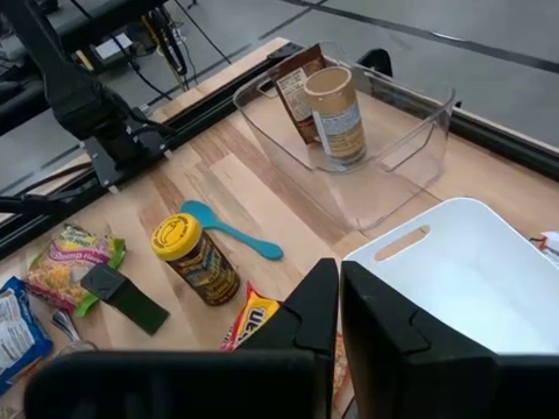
Query: In terms of depth, which comes first from the camera: the yellow-lidded jar or the blue spoon?
Result: yellow-lidded jar
Query: Tell me the width of the yellow-lidded jar in the real world. Answer in centimetres. Number only.
Result: 4.3
